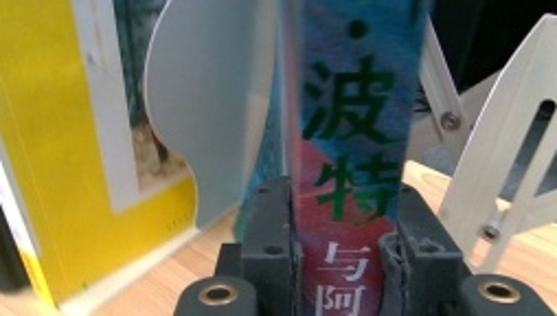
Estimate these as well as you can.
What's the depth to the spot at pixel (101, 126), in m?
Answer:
0.206 meters
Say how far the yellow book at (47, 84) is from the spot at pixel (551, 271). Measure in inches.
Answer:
11.4 inches
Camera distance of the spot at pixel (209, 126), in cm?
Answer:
24.4 centimeters
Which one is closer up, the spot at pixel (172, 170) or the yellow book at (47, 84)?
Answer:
the yellow book at (47, 84)
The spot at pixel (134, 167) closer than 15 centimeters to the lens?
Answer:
no
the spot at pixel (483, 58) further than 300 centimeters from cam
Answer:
no
